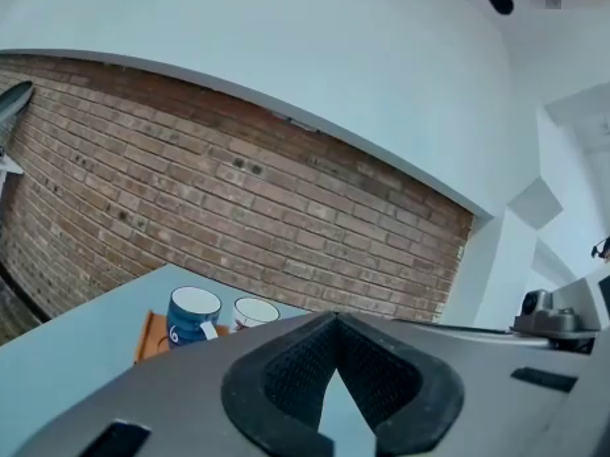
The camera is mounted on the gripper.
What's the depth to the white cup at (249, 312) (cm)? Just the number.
28.4
